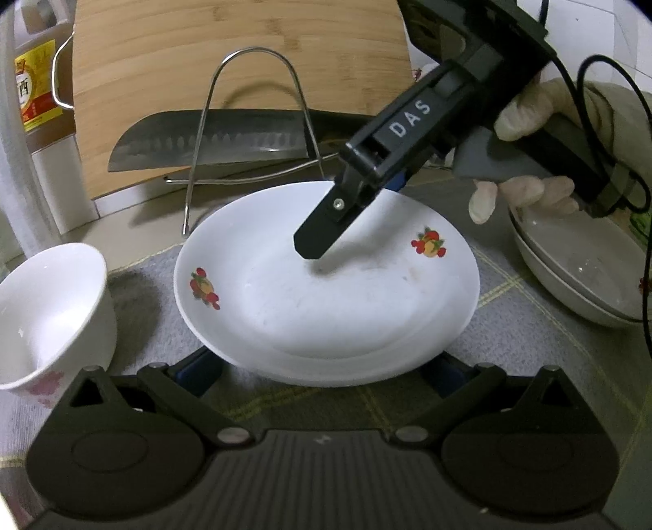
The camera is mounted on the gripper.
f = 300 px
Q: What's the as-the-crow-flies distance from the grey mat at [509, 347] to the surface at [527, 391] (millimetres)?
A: 107 mm.
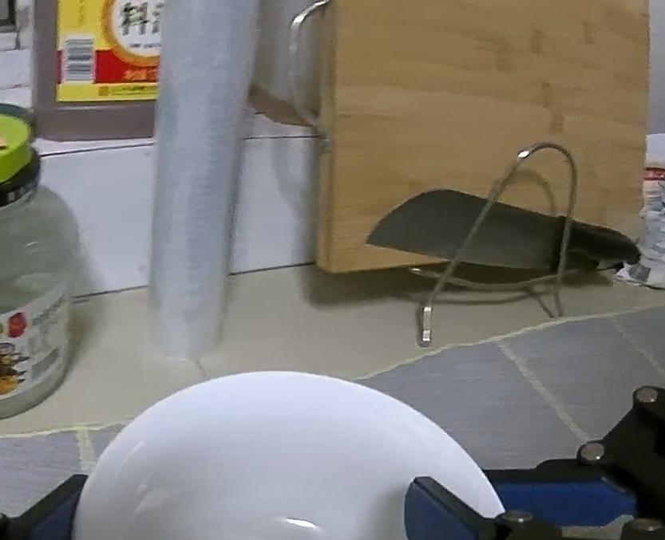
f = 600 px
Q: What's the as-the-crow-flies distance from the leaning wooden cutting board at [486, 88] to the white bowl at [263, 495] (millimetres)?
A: 329 mm.
